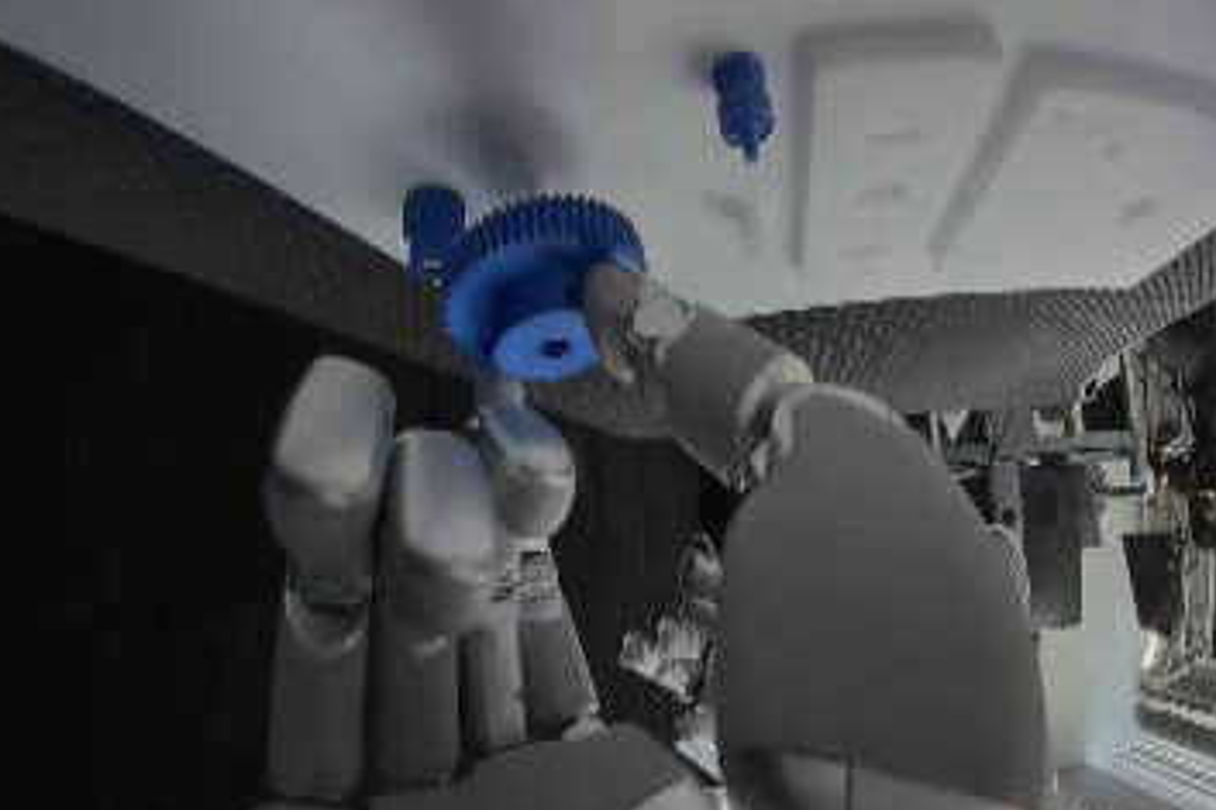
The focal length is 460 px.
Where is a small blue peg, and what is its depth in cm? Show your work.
Position in the image: (738, 98)
Endpoints: (733, 53), (754, 158)
Size in the image = √((754 − 733)² + (158 − 53)²) = 107 px
Physical size ≈ 2.3 cm
Depth = focal length × physical size ÷ size in the image = 460 × 2.3 ÷ 107 = 9.9 cm
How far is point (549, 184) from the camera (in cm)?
14.5
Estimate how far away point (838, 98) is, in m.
0.095
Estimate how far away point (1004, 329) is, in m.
0.255
